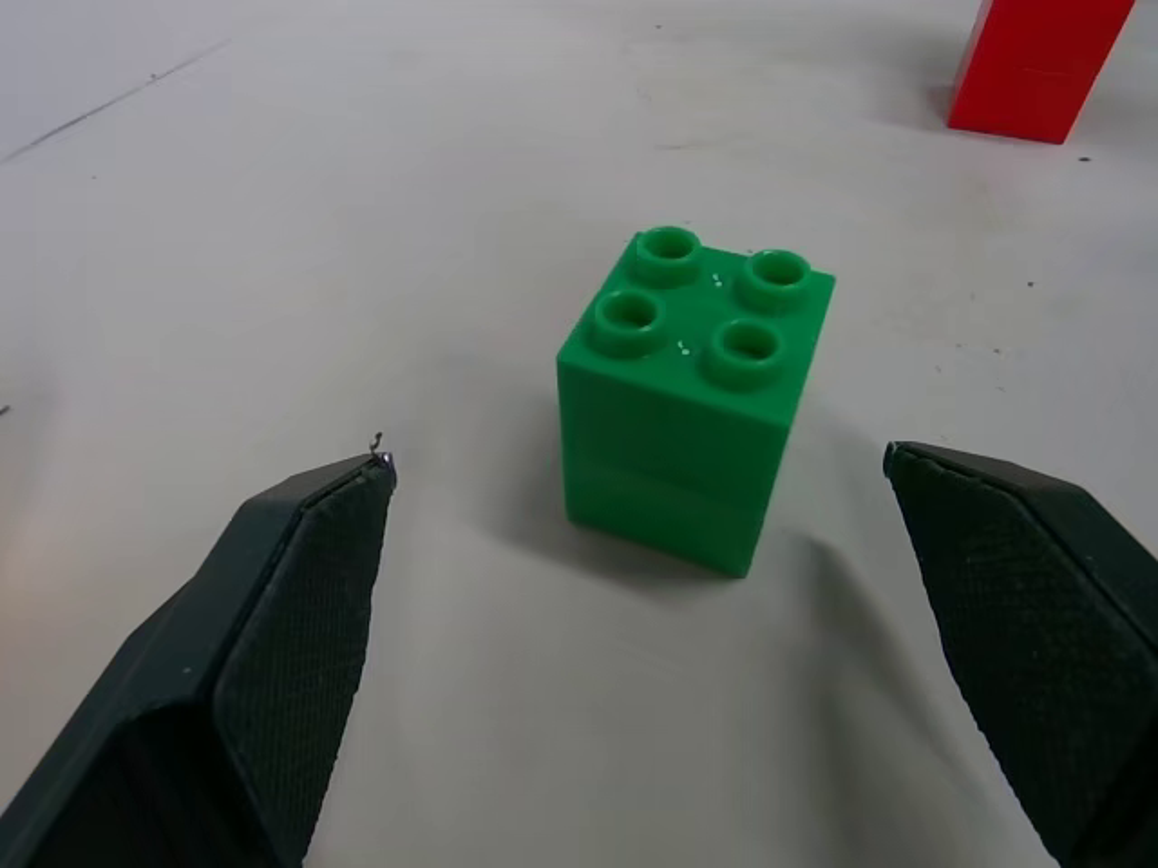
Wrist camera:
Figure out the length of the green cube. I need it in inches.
About 1.8 inches.
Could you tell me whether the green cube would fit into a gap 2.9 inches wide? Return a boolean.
True
